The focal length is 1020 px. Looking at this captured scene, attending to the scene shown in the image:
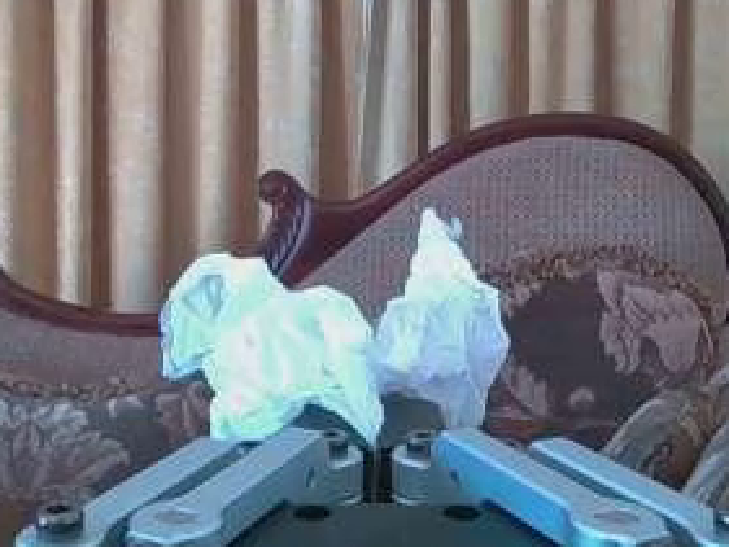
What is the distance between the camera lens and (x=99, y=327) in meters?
1.832

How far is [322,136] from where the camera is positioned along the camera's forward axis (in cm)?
231.7

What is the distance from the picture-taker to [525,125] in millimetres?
1807

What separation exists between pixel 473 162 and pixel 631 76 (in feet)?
2.400

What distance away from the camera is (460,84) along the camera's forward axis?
7.716ft

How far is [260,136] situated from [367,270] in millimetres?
686

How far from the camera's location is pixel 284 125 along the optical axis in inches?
90.97

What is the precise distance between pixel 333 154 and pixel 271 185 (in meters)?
0.536

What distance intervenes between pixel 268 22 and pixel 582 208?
94.0cm

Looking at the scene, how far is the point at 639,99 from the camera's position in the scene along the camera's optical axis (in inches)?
92.04

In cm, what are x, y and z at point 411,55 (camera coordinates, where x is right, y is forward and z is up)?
(10.7, 230.2, 50.1)

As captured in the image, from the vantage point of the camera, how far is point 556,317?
154.2 cm

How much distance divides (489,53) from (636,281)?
0.954 meters

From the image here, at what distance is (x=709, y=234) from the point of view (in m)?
1.777

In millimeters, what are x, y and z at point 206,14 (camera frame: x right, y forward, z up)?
(-366, 2295, 602)

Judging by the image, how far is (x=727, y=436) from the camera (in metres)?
1.160

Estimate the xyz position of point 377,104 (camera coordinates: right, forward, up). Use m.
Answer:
(0.029, 2.310, 0.388)

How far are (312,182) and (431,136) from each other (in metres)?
0.295
